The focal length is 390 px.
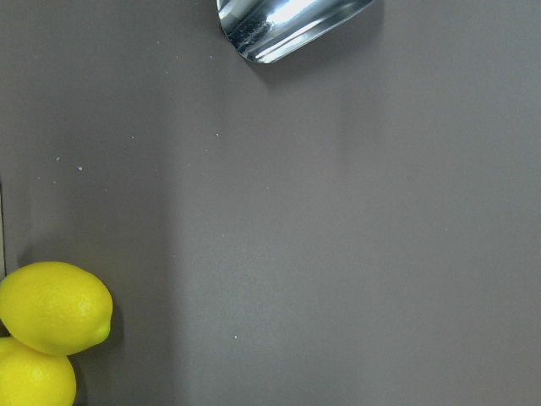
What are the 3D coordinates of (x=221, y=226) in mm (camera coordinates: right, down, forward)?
(-44, 22, 343)

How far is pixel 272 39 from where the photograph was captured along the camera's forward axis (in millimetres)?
304

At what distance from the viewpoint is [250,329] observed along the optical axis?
35.6 centimetres

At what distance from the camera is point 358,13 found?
29.3cm

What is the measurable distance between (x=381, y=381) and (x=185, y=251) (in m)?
0.220

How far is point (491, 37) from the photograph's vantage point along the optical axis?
0.331 m

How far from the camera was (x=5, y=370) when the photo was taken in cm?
29.2

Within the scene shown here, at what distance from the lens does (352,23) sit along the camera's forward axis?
32.5 cm

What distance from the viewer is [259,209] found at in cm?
34.2

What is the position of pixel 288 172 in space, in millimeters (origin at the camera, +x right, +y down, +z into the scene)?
(15, -26, 339)

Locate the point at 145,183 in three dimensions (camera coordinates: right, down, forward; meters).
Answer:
(-0.108, -0.016, 0.335)

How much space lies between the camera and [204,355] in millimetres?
357

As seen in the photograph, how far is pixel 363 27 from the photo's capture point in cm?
32.5

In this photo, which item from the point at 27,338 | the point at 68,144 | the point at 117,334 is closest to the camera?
the point at 27,338

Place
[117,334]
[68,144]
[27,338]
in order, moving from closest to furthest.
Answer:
[27,338]
[68,144]
[117,334]

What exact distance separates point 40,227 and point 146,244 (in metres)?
0.092

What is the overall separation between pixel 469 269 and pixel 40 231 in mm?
382

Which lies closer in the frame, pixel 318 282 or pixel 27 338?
pixel 27 338

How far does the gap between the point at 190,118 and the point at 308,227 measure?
0.455 feet

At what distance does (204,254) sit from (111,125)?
0.134 metres

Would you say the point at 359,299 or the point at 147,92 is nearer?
the point at 147,92

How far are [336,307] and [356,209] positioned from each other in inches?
3.61

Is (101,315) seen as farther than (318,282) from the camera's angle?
No
